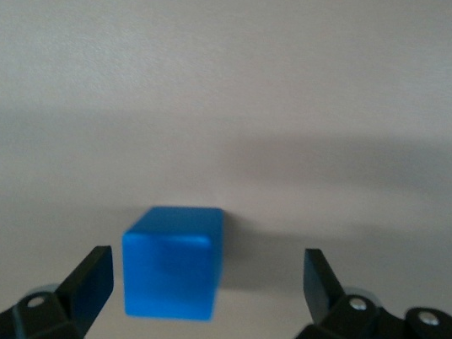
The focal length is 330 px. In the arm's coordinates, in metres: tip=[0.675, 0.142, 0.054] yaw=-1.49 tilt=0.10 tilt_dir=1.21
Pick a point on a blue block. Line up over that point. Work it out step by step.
Blue block: at (172, 271)
Spot straight below the gripper: (214, 249)
Offset right in the image ≈ -0.022 m
Offset up in the image ≈ -0.011 m
Image right, in the arm's axes = (cos(yaw), sin(yaw)) = (cos(-1.49), sin(-1.49)) = (0.081, -0.997)
Image up, in the arm's axes = (-sin(yaw), cos(yaw)) = (0.997, 0.081)
Move = offset right * image right + offset up * image up = -0.022 * (0.081, -0.997) + (-0.011) * (0.997, 0.081) = (-0.013, 0.021) m
Goal = tip + move = (0.675, 0.142) + (-0.013, 0.021) = (0.662, 0.163) m
Length of the move = sqrt((-0.013)^2 + 0.021^2) = 0.025 m
Lined up before moving (within 0.02 m)? 0.025 >= 0.02, so no
